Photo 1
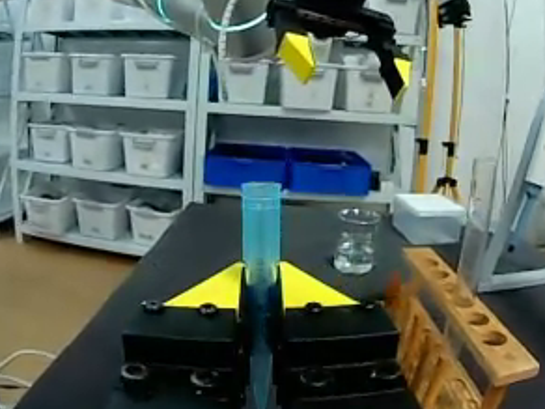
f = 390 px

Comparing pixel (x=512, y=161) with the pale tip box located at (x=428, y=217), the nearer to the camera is the pale tip box located at (x=428, y=217).
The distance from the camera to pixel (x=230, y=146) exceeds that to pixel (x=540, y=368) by 2.1 meters.
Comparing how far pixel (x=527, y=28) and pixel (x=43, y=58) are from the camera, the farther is pixel (x=527, y=28).
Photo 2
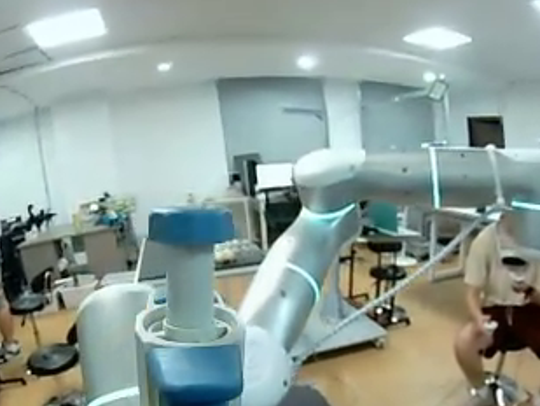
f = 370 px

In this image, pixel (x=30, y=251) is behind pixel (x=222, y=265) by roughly 1.3 meters.
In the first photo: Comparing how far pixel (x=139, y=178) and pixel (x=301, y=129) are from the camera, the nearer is pixel (x=139, y=178).
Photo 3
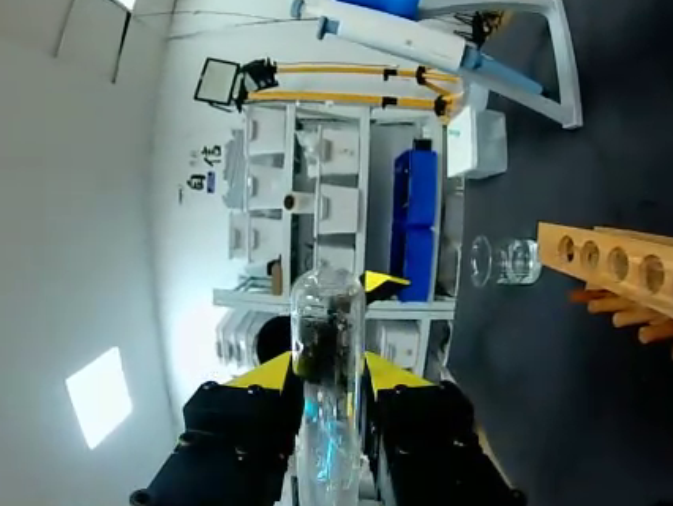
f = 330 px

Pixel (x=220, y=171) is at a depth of 2.3 meters.
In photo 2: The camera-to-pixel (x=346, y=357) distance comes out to 2.3 meters.
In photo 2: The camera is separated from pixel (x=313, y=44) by 4.0 meters.
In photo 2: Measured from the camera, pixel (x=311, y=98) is 5.8 meters away.
